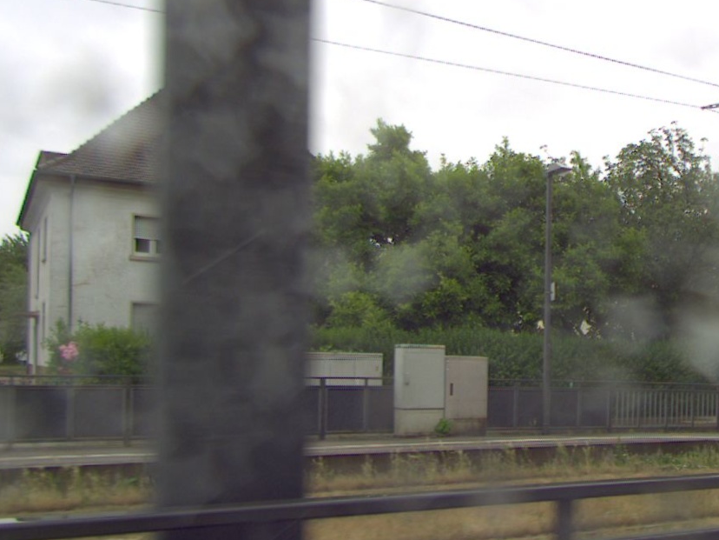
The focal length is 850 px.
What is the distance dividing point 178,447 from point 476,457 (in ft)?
12.8

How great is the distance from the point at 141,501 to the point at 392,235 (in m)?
17.5

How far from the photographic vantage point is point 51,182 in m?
29.5

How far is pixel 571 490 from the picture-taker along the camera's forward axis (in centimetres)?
851

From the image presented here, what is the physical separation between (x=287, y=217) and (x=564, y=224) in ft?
76.0

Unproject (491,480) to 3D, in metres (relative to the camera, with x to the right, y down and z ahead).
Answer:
(1.53, 2.34, 9.68)

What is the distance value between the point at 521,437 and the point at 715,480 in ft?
10.1

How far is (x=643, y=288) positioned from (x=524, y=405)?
37.5 feet

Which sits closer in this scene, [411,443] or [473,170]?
[411,443]

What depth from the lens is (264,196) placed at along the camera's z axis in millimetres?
1671

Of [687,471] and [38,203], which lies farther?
[38,203]

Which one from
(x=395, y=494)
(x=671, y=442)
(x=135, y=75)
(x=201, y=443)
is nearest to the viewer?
(x=135, y=75)

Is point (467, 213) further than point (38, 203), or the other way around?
point (38, 203)

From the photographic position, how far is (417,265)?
2204 cm

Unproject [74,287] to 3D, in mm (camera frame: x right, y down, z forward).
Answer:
(-9211, 629, 29494)

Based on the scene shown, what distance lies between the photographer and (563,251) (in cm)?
2311

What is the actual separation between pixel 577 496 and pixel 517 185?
17394 millimetres

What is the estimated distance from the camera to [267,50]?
168cm

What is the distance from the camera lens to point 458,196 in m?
25.0

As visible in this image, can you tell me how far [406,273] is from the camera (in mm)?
21634

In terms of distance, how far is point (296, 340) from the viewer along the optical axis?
1.60 metres

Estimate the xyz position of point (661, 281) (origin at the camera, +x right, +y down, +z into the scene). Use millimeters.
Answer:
(10133, 314, 27825)

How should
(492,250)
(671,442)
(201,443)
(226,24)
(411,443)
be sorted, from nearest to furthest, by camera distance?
(226,24) < (201,443) < (411,443) < (671,442) < (492,250)
